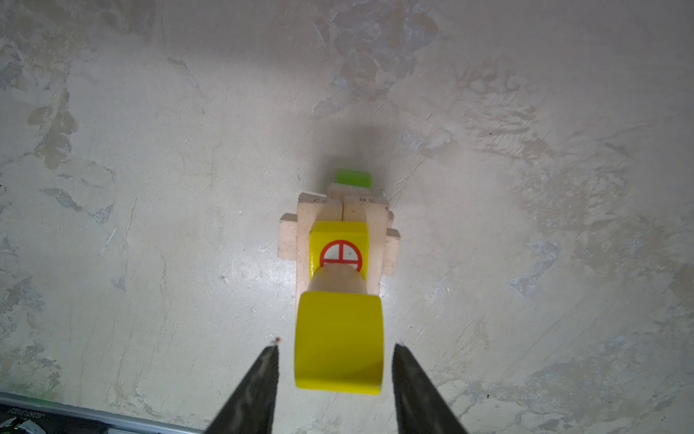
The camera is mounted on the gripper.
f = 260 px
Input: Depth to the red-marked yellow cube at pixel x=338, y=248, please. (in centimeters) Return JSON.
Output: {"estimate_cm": 12.7}
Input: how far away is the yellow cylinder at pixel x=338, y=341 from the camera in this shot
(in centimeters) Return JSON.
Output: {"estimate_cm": 8.8}
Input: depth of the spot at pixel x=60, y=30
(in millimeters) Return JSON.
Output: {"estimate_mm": 214}
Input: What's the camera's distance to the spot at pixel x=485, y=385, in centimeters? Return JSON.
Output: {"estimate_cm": 29.4}
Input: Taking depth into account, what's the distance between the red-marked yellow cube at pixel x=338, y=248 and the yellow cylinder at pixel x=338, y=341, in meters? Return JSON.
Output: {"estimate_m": 0.046}
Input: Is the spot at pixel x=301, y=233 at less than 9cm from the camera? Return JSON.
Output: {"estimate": false}
